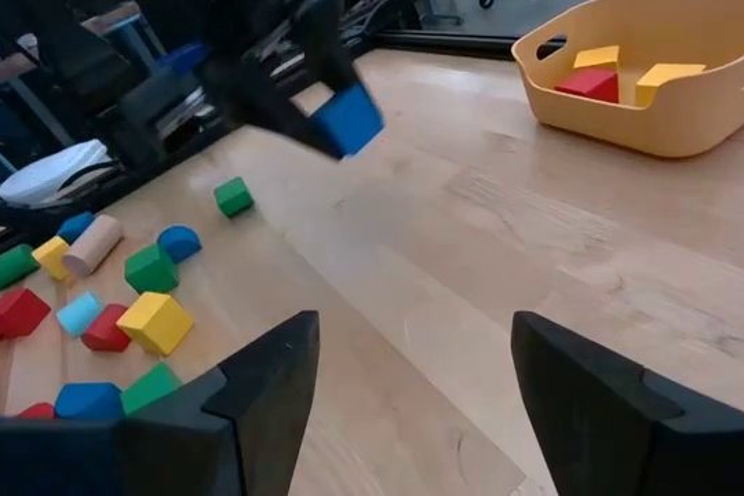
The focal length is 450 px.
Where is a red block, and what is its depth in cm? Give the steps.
Location: (17, 314)
Opposite edges: (1, 297), (33, 330)
Apparent span = √((33 − 1)² + (330 − 297)²) = 46 px
Physical span ≈ 3.9 cm
Distance from the camera = focal length × physical span ÷ apparent span = 450 × 3.9 ÷ 46 = 38.2 cm
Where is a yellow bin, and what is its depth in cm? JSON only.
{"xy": [733, 35], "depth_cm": 28.4}
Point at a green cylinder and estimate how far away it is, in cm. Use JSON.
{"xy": [10, 266], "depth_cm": 46.5}
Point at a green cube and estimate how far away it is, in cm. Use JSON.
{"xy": [152, 269], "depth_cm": 34.8}
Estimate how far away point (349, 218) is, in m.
0.352
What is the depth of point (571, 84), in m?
0.322
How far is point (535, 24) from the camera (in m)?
2.715
